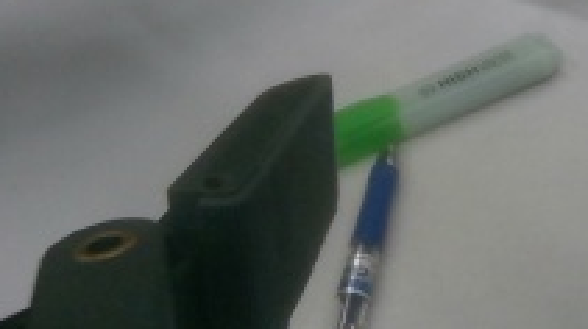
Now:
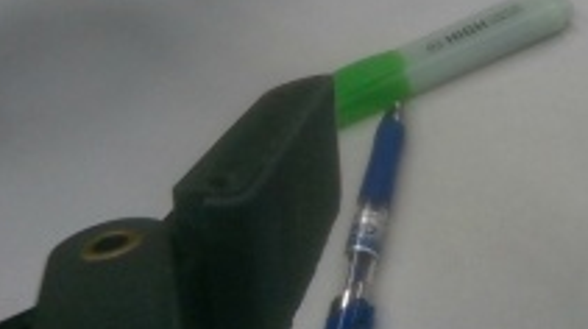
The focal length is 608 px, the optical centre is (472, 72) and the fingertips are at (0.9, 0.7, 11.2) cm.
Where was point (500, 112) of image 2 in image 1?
[489, 156]
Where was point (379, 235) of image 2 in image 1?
[371, 277]
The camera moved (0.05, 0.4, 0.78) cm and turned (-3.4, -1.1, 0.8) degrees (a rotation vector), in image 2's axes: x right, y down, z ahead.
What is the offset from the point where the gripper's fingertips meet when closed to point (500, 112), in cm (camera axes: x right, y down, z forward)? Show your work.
In image 1: (489, 156)
Lens distortion: small
With the camera's turn undone = (489, 156) rotated by (3.4, 1.1, -0.8) degrees = (501, 119)
Parallax in y = 119 - 112 = 7 px, too small to triangulate
Depth ≈ 24.6 cm
Right of the camera = (x - centre x) * depth / focal length = (500 - 472) * 24.6 / 608 = 1.1 cm
Down from the camera = (y - centre y) * depth / focal length = (112 - 72) * 24.6 / 608 = 1.6 cm
From the fingertips = (right, down, depth) - fingertips = (1.1, 1.6, 24.6) - (0.9, 0.7, 11.2) = (0.2, 0.9, 13.4) cm
Between the fingers? no
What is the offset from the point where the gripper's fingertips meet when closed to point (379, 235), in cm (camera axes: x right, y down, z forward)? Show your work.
In image 1: (371, 277)
Lens distortion: small
With the camera's turn undone = (371, 277) rotated by (3.4, 1.1, -0.8) degrees = (387, 238)
Parallax in x = 387 - 379 = 8 px, too small to triangulate
Depth ≈ 20.6 cm
Right of the camera = (x - centre x) * depth / focal length = (379 - 472) * 20.6 / 608 = -3.2 cm
Down from the camera = (y - centre y) * depth / focal length = (235 - 72) * 20.6 / 608 = 5.5 cm
From the fingertips = (right, down, depth) - fingertips = (-3.2, 5.5, 20.6) - (0.9, 0.7, 11.2) = (-4.1, 4.8, 9.4) cm
Between the fingers? no
